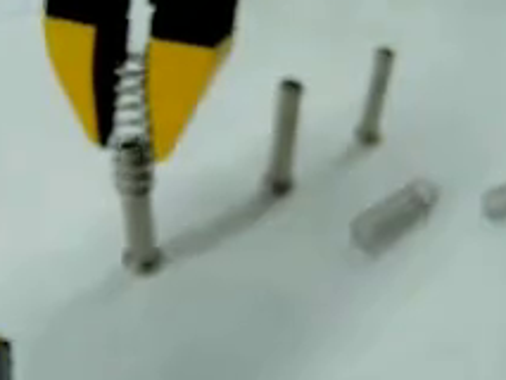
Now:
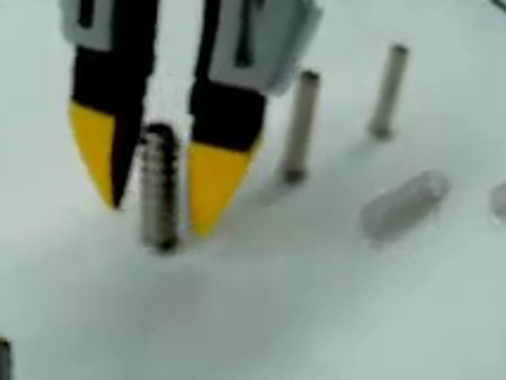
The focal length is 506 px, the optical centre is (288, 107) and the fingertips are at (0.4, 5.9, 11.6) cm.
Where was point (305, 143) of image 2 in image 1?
[290, 153]
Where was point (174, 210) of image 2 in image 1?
[151, 224]
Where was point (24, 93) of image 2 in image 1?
[9, 105]
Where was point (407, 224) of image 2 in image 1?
[399, 232]
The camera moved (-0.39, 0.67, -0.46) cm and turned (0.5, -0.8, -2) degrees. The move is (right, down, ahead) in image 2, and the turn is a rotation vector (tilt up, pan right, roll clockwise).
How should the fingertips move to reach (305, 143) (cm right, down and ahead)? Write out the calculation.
Same point in image 1: (290, 153)
Lens distortion: small
Without the rotation = (290, 153) rotated by (-0.5, 0.8, 2) degrees = (295, 158)
Parallax in y = 158 - 143 = 15 px
Pixels from centre = 158 - 107 = 51 px
Depth = (focal length * move down - pixels from centre * move ahead) / parallax = (506 * 0.67 - 51 * (-0.46)) / 15 = (339.02 - (-23.46)) / 15 = 362.48 / 15 = 24.2 cm
Right of the camera = (x - centre x) * depth / focal length = (305 - 288) * 24.2 / 506 = 0.8 cm
Down from the camera = (y - centre y) * depth / focal length = (143 - 107) * 24.2 / 506 = 1.7 cm
Offset = (right, down, depth) - fingertips = (0.8, 1.7, 24.2) - (0.4, 5.9, 11.6) = (0.4, -4.2, 12.6) cm
Would the fingertips close on that exact spot? no
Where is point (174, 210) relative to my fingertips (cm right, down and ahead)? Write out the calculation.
Same point in image 1: (151, 224)
Lens distortion: too large to triangulate
Depth ≈ 19.5 cm
Right of the camera ≈ -4.5 cm
Down from the camera ≈ 4.1 cm
Offset = (right, down, depth) - fingertips = (-4.5, 4.1, 19.5) - (0.4, 5.9, 11.6) = (-4.9, -1.8, 7.9) cm
Would the fingertips close on that exact spot? no
